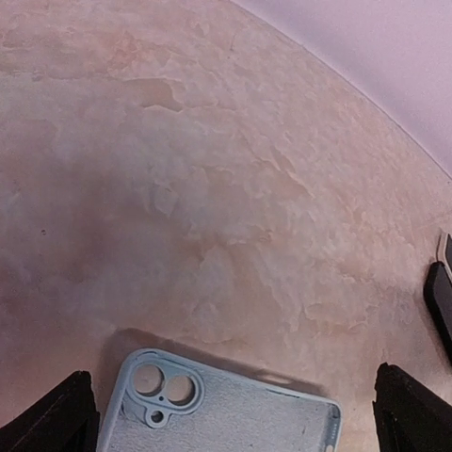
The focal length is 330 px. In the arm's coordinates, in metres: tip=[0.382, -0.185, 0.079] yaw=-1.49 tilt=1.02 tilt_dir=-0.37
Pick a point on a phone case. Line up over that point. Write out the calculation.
Phone case: pixel (233, 411)
Spot straight below the gripper: (150, 380)
Offset right in the image ≈ 0.049 m
Offset up in the image ≈ -0.018 m
Image right, in the arm's axes = (cos(yaw), sin(yaw)) = (cos(-1.49), sin(-1.49)) = (0.081, -0.997)
Image up, in the arm's axes = (-sin(yaw), cos(yaw)) = (0.997, 0.081)
Move = offset right · image right + offset up · image up = 0.049 · (0.081, -0.997) + (-0.018) · (0.997, 0.081) = (-0.014, -0.050) m
Target = tip + move = (0.382, -0.185) + (-0.014, -0.050) = (0.368, -0.235) m
Distance to move = √((-0.014)² + (-0.050)²) = 0.052 m
Lined up before moving (within 0.02 m)? 0.052 ≥ 0.02, so no
